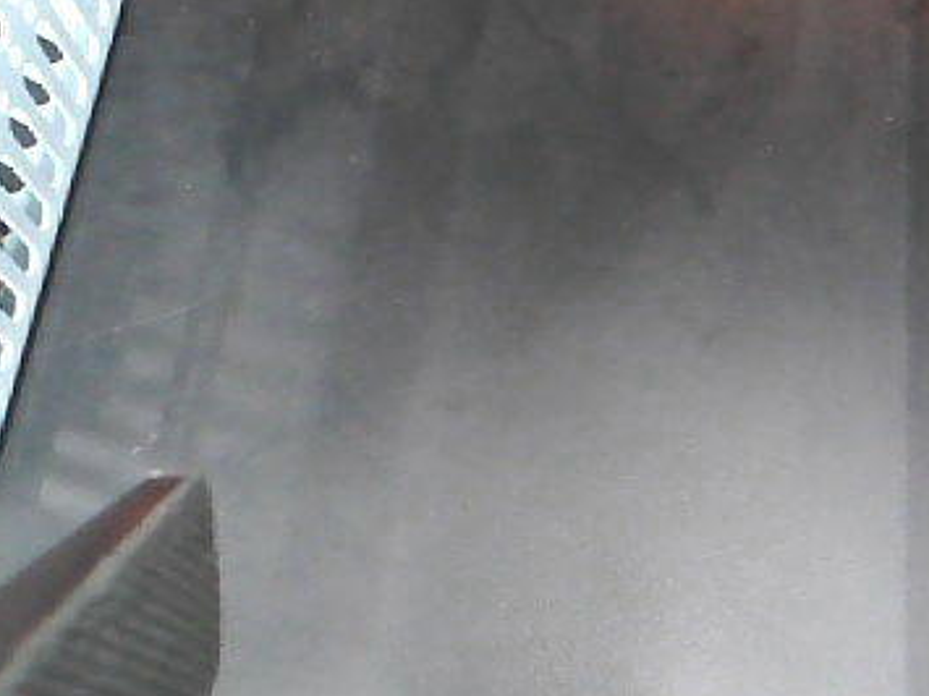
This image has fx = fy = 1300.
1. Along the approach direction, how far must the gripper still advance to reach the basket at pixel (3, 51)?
The basket at pixel (3, 51) is 29.3 cm ahead.
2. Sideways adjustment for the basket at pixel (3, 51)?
My estimate is 18.0 cm to the left.
